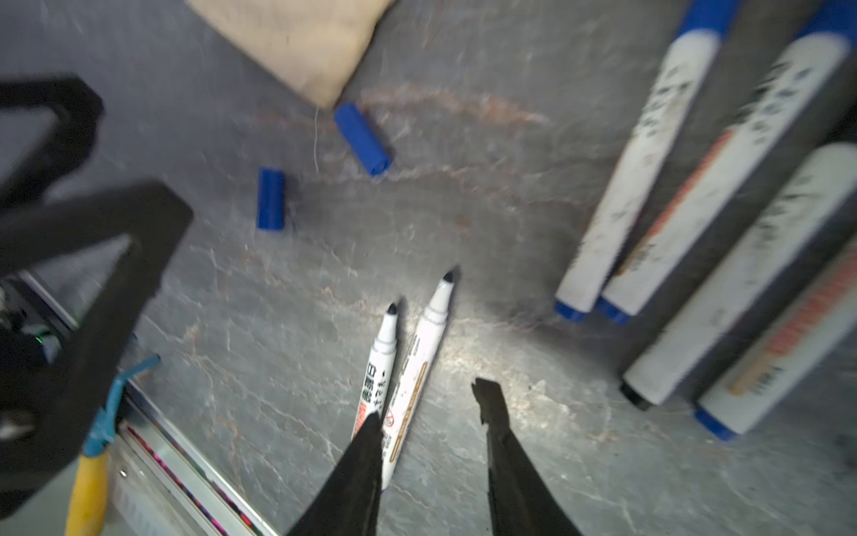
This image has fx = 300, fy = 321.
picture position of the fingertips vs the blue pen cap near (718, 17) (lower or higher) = lower
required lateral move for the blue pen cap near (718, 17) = right
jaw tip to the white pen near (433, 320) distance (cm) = 5.5
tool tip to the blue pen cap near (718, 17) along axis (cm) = 6.1
